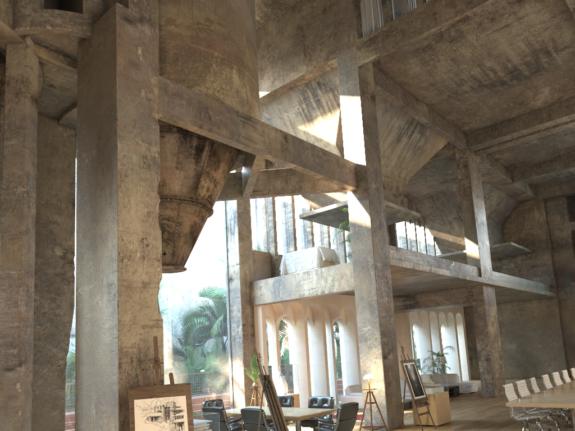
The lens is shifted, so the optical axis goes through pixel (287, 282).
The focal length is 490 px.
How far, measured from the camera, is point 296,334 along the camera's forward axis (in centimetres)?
1620

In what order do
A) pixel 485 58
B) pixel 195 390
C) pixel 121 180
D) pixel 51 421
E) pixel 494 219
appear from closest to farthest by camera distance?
pixel 121 180
pixel 51 421
pixel 485 58
pixel 494 219
pixel 195 390

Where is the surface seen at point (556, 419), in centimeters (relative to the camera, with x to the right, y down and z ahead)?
(562, 287, 1030)

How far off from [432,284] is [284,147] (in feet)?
27.4

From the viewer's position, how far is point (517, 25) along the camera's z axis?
1192 centimetres

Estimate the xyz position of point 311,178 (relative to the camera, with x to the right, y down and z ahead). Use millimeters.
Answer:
(597, -2543, 12056)

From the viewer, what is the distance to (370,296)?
454 inches

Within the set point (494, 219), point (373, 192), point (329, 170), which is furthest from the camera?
point (494, 219)

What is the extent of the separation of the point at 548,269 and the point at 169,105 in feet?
71.8

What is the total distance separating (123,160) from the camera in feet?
20.3

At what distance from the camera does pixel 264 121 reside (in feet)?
50.3

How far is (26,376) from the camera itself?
21.0ft

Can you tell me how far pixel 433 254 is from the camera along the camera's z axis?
24727mm

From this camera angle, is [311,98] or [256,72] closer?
[256,72]

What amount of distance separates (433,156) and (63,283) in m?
14.4

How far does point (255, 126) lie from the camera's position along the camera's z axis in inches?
373

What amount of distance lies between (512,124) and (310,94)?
7527 mm

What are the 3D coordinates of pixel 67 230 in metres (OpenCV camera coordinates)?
(-4.08, -0.95, 9.16)

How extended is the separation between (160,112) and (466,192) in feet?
42.6

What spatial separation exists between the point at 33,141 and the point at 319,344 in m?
11.6

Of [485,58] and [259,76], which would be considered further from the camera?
[259,76]

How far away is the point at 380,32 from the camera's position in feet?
39.0
